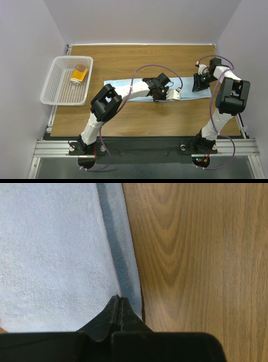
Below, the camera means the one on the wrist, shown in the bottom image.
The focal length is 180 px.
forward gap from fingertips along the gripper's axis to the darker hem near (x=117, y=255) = 3.6 cm
